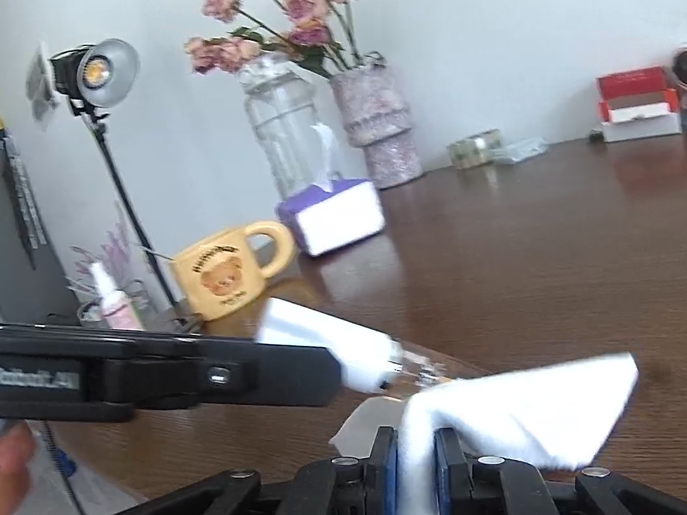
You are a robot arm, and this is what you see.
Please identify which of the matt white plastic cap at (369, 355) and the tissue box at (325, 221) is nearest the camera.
The matt white plastic cap.

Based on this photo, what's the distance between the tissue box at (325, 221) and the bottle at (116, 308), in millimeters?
About 264 millimeters.

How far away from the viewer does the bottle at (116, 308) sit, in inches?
About 18.6 inches.

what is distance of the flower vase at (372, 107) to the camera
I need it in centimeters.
About 79.2 centimeters.

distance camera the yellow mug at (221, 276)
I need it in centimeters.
About 47.6 centimeters.

